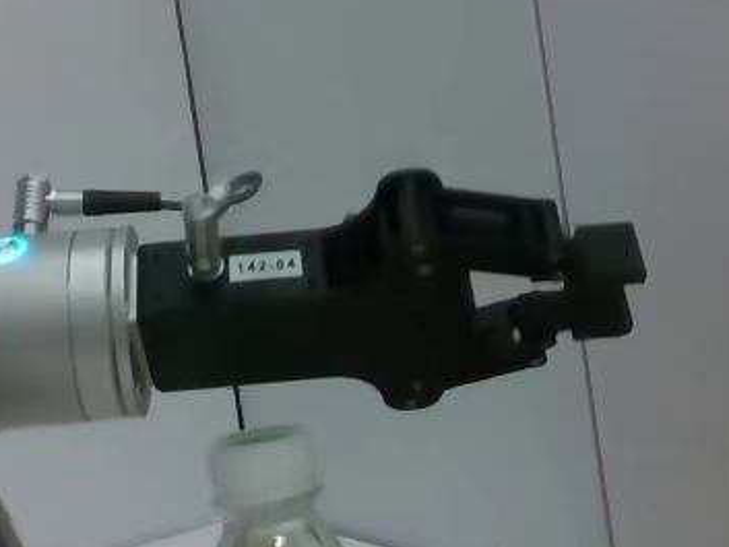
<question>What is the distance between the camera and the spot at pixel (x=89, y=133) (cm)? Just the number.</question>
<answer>93.9</answer>
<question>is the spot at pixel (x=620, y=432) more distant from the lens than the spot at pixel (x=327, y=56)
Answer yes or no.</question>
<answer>no</answer>
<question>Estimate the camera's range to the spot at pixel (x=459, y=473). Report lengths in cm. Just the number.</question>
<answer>78.7</answer>
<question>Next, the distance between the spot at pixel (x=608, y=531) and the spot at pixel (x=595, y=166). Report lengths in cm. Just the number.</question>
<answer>20.1</answer>
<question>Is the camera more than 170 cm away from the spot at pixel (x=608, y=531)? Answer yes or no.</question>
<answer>no</answer>
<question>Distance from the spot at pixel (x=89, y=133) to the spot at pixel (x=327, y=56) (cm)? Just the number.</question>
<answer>21.8</answer>
